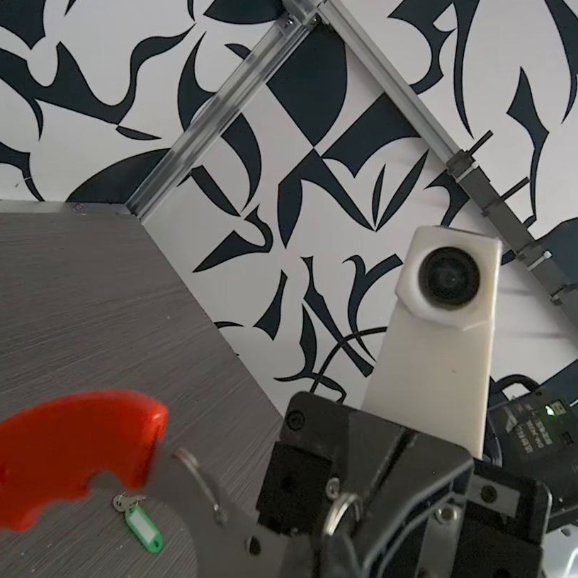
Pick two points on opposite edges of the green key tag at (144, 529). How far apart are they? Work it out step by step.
Actual size ~ 5.1 cm
Opposite edges: (127, 507), (160, 550)
Size in pixels = sqrt((160 - 127)**2 + (550 - 507)**2) = 54 px
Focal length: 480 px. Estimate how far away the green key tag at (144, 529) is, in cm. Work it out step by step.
Distance = focal length * actual size / size in pixels = 480 * 5.1 / 54 = 45.3 cm
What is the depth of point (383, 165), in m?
0.734
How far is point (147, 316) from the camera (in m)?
0.674
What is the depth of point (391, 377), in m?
0.181
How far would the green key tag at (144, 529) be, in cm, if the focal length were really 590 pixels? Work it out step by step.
Distance = focal length * actual size / size in pixels = 590 * 5.1 / 54 = 55.7 cm
